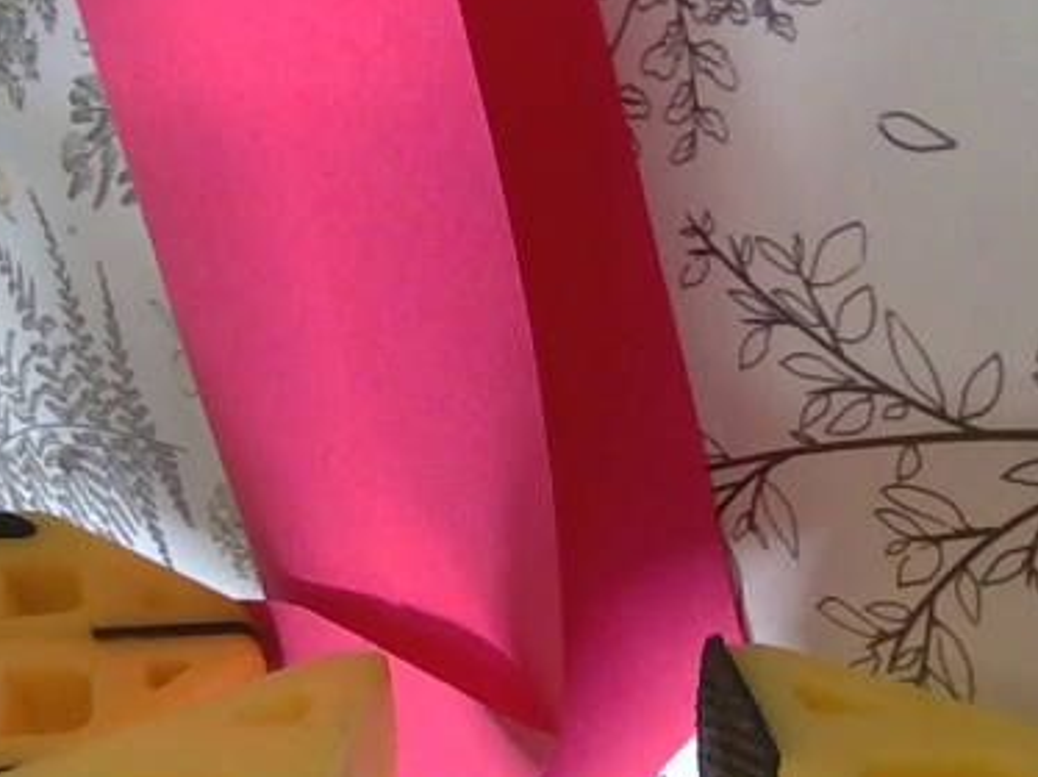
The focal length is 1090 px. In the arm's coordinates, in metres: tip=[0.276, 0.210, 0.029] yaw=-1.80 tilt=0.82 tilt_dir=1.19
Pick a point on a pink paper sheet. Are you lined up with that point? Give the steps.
Pink paper sheet: pixel (351, 48)
Spot straight below the gripper: (599, 665)
Gap right in the picture ≈ -0.031 m
Gap up in the picture ≈ 0.052 m
Picture right, in the arm's axes = (cos(yaw), sin(yaw)) = (cos(-1.80), sin(-1.80)) = (-0.227, -0.974)
Picture up, in the arm's axes = (-sin(yaw), cos(yaw)) = (0.974, -0.227)
Move = gap right * picture right + gap up * picture up = -0.031 * (-0.227, -0.974) + 0.052 * (0.974, -0.227) = (0.058, 0.018) m
Goal = tip + move = (0.276, 0.210) + (0.058, 0.018) = (0.334, 0.228) m
Length of the move = sqrt(0.058^2 + 0.018^2) = 0.061 m
Lined up (within 0.02 m)? 0.061 >= 0.02, so no
